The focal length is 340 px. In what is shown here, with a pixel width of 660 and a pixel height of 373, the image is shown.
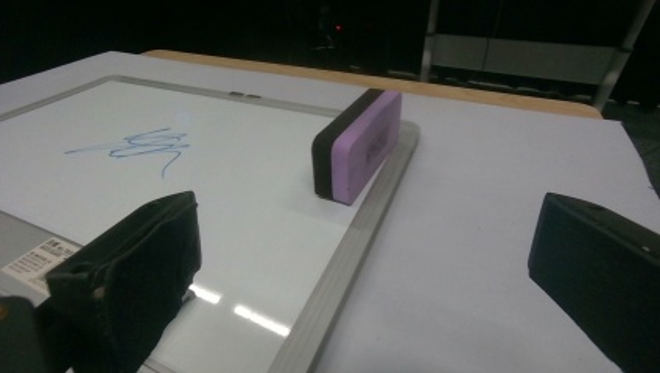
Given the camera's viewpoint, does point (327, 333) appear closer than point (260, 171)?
Yes

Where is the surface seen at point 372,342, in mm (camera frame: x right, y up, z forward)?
(22, -80, 173)

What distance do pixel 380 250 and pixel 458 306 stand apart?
0.057 meters

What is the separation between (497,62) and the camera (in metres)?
1.564

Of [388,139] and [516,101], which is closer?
[388,139]

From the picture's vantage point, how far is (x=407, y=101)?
41.4cm

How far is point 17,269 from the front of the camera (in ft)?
0.684

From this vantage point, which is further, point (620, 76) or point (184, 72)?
point (620, 76)

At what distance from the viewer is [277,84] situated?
1.532ft

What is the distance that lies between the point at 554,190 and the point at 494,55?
5.035ft

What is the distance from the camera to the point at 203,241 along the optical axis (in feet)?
0.730

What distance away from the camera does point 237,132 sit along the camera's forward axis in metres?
0.342

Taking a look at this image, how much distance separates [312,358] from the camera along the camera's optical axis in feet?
0.530

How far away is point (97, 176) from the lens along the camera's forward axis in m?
0.288

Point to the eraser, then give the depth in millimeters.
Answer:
(358,146), 231 millimeters

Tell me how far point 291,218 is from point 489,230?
138 mm

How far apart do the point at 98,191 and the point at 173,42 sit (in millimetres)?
1276

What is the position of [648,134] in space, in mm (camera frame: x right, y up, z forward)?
(1487, 242, 1568)
